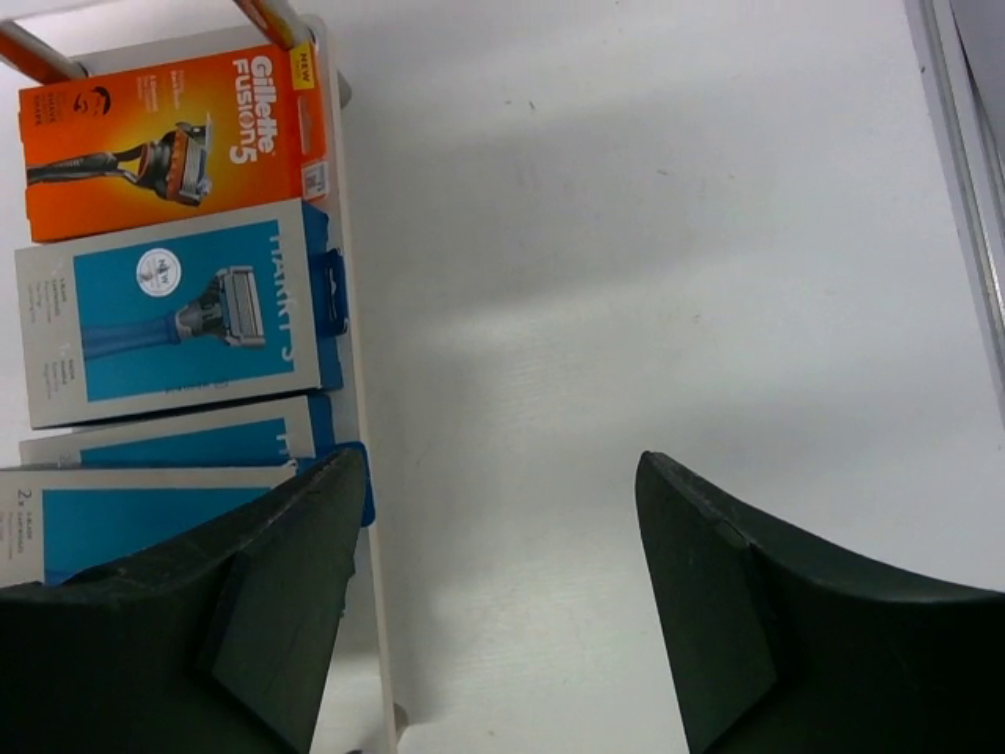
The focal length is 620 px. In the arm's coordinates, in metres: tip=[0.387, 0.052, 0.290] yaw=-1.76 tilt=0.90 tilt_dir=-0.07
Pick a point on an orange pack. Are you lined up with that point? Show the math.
Orange pack: at (193, 137)
Going straight down, the gripper lands at: (553, 413)
Error right in the picture ≈ -0.214 m
Error up in the picture ≈ 0.170 m
Picture right, in the arm's axes = (cos(yaw), sin(yaw)) = (cos(-1.76), sin(-1.76)) = (-0.188, -0.982)
Picture up, in the arm's axes = (-sin(yaw), cos(yaw)) = (0.982, -0.188)
Move = error right · picture right + error up · picture up = -0.214 · (-0.188, -0.982) + 0.170 · (0.982, -0.188) = (0.207, 0.178) m
Target = tip + move = (0.387, 0.052) + (0.207, 0.178) = (0.594, 0.230) m
Length of the move = √(0.207² + 0.178²) = 0.273 m
Lined up (within 0.02 m)? 0.273 ≥ 0.02, so no
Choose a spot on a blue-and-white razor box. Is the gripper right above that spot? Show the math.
Blue-and-white razor box: at (214, 307)
Going straight down, the gripper lands at: (553, 413)
Error right in the picture ≈ -0.191 m
Error up in the picture ≈ 0.064 m
Picture right, in the arm's axes = (cos(yaw), sin(yaw)) = (cos(-1.76), sin(-1.76)) = (-0.188, -0.982)
Picture up, in the arm's axes = (-sin(yaw), cos(yaw)) = (0.982, -0.188)
Move = error right · picture right + error up · picture up = -0.191 · (-0.188, -0.982) + 0.064 · (0.982, -0.188) = (0.099, 0.176) m
Target = tip + move = (0.387, 0.052) + (0.099, 0.176) = (0.486, 0.228) m
Length of the move = √(0.099² + 0.176²) = 0.202 m
Lined up (within 0.02 m)? 0.202 ≥ 0.02, so no
